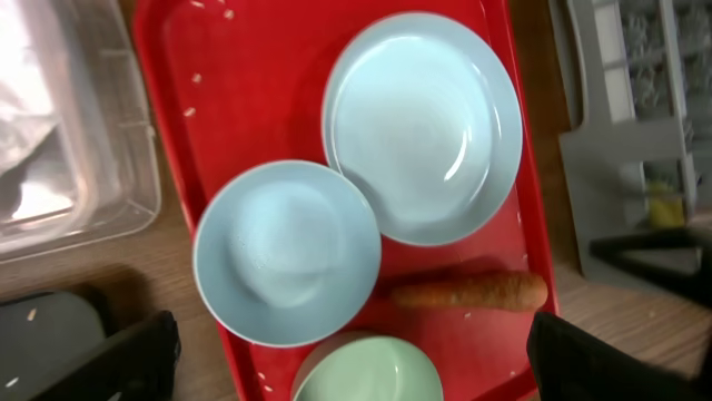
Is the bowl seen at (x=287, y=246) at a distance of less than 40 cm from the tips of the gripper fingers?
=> Yes.
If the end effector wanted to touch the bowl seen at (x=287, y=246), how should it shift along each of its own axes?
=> Left 5.1 cm; down 7.9 cm; forward 15.9 cm.
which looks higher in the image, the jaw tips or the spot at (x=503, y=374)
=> The jaw tips.
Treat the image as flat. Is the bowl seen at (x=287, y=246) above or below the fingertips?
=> Above.
